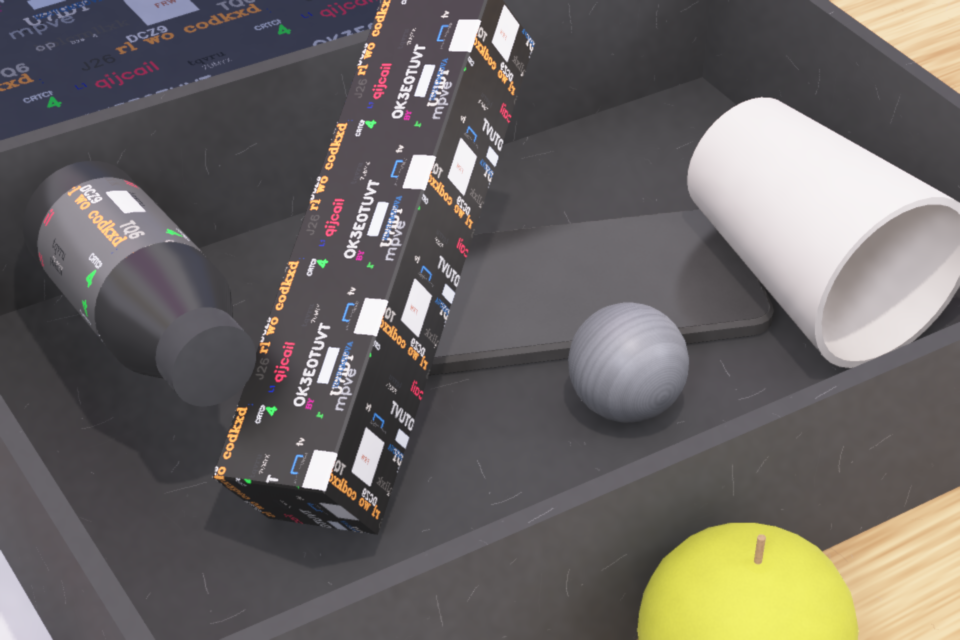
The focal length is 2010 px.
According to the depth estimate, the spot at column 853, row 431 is 25.5 inches from the camera.
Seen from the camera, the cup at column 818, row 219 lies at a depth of 28.1 inches.
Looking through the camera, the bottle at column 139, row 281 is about 26.1 inches away.
